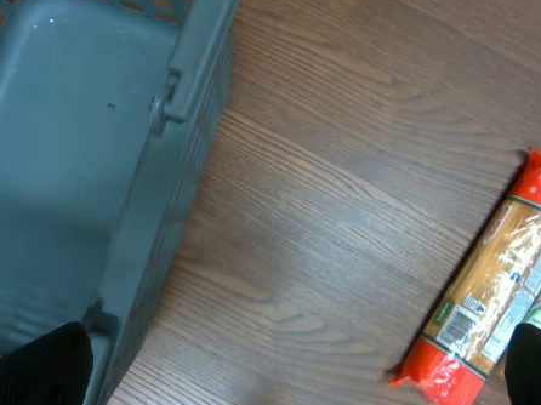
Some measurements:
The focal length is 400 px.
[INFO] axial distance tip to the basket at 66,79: 0.362m
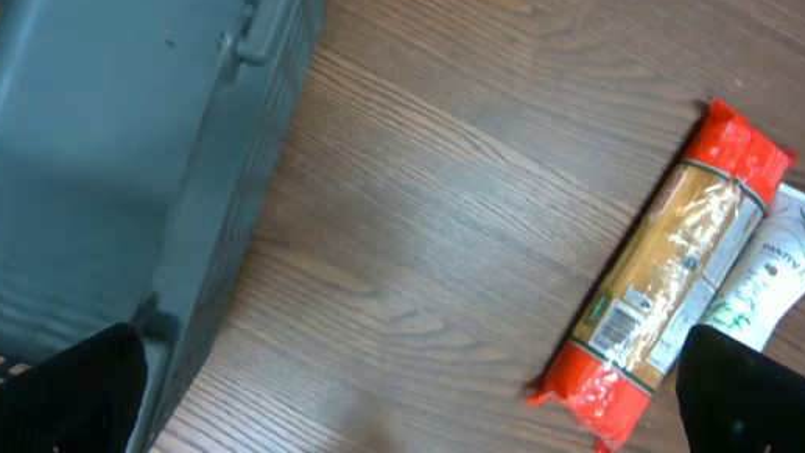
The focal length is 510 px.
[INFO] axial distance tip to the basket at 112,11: 0.359m
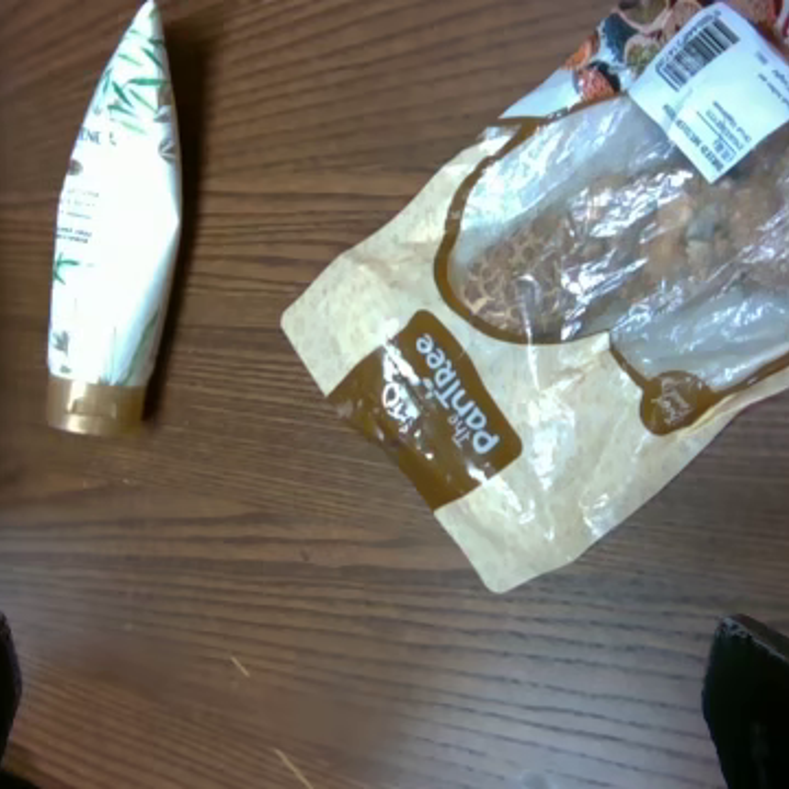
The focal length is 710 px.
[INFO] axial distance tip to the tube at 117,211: 0.271m
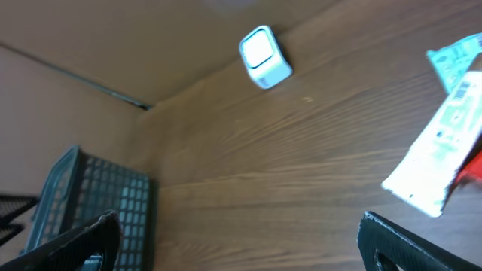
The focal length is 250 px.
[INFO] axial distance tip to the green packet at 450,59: 0.305m
